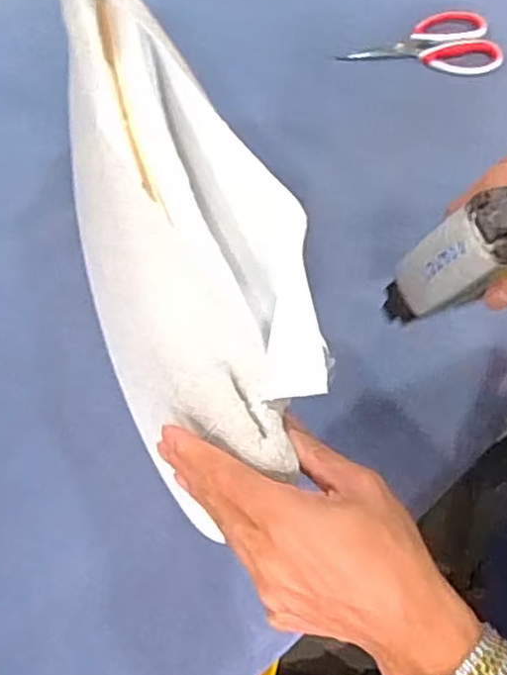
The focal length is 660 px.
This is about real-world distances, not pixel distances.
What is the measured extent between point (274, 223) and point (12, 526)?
294mm

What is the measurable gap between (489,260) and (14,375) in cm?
37.8

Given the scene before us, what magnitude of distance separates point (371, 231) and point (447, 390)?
0.574ft

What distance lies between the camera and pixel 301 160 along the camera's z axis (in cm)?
68.6

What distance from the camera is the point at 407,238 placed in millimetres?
671

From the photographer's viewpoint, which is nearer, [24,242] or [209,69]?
[24,242]

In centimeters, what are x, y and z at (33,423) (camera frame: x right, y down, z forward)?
(-17.7, 6.8, 53.0)

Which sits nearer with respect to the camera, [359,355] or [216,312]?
[216,312]

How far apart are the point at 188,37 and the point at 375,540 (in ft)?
2.03

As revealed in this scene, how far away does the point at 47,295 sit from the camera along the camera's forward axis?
22.52 inches

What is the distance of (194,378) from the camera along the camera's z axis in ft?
1.23

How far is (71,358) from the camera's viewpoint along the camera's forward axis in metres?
0.56

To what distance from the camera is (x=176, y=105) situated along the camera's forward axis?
1.451 feet

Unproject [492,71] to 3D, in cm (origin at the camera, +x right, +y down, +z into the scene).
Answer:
(28.2, -31.4, 77.9)

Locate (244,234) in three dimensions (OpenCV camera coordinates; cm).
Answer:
(-0.6, -6.9, 43.5)

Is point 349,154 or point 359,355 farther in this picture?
point 349,154

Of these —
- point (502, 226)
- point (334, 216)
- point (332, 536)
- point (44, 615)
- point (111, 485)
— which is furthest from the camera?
point (334, 216)

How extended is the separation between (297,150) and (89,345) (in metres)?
0.31

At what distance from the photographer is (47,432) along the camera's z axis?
0.53 meters

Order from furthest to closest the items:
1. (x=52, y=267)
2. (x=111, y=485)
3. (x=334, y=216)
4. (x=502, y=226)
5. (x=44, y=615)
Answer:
(x=334, y=216) > (x=52, y=267) > (x=111, y=485) > (x=44, y=615) > (x=502, y=226)

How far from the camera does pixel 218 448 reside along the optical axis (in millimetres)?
363

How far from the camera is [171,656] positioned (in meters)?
0.48

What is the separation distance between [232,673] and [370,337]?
0.29 m
